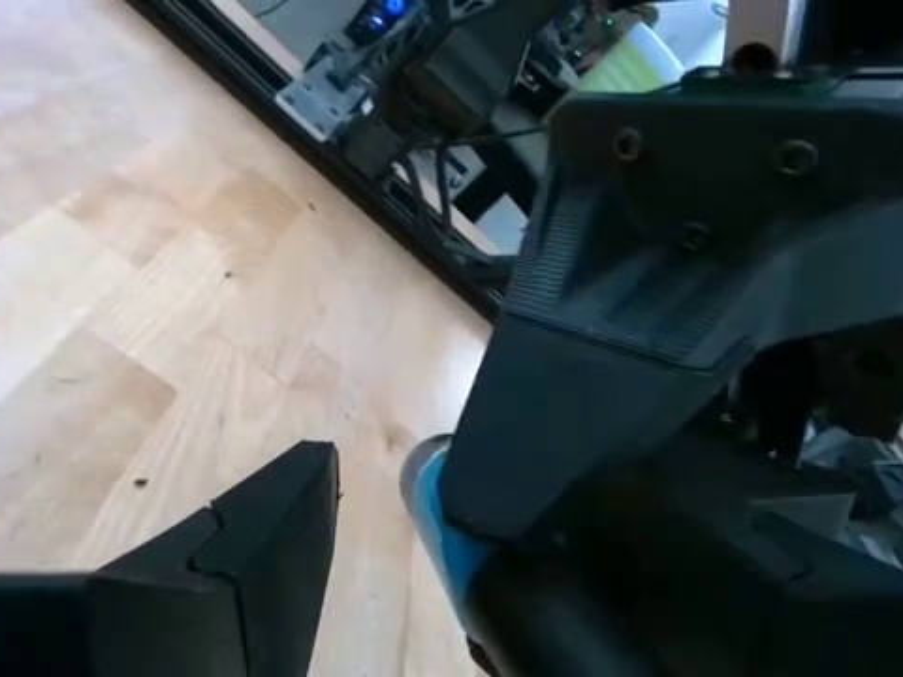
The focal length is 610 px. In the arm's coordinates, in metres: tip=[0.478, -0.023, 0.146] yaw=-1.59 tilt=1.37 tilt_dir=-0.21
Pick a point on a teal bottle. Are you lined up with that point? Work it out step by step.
Teal bottle: pixel (427, 493)
Where the gripper would land if lowered straight down: (458, 451)
Offset right in the picture ~ -0.015 m
Offset up in the picture ~ -0.022 m
Picture right, in the arm's axes = (cos(yaw), sin(yaw)) = (cos(-1.59), sin(-1.59)) = (-0.019, -1.000)
Picture up, in the arm's axes = (-sin(yaw), cos(yaw)) = (1.000, -0.019)
Move = offset right * picture right + offset up * picture up = -0.015 * (-0.019, -1.000) + (-0.022) * (1.000, -0.019) = (-0.022, 0.015) m
Goal = tip + move = (0.478, -0.023) + (-0.022, 0.015) = (0.456, -0.008) m
Distance to move = sqrt((-0.022)**2 + 0.015**2) = 0.027 m
Lined up (within 0.02 m)? 0.027 >= 0.02, so no
